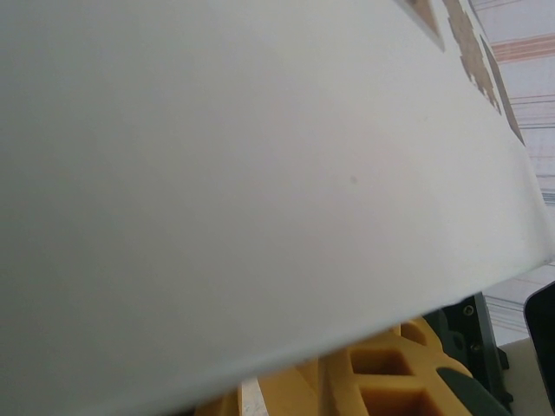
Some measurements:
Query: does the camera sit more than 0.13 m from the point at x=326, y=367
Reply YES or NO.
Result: NO
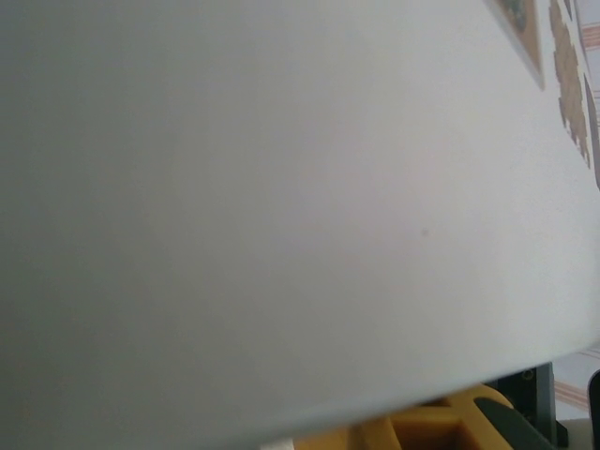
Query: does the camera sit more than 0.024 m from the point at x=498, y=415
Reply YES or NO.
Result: YES
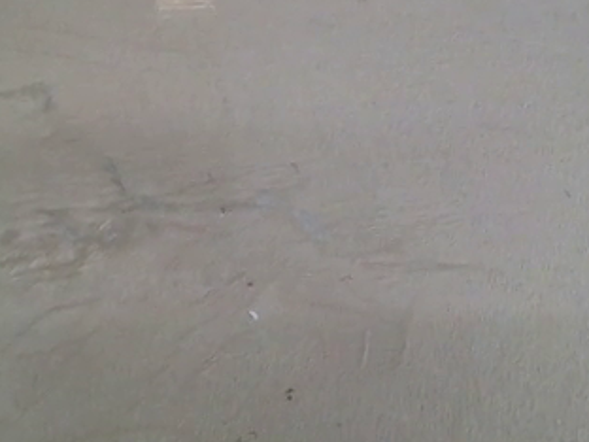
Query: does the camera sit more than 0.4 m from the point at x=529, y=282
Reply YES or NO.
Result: NO
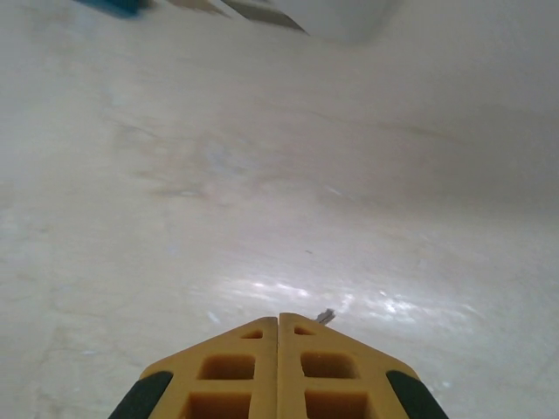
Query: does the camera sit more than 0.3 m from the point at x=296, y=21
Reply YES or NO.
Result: NO
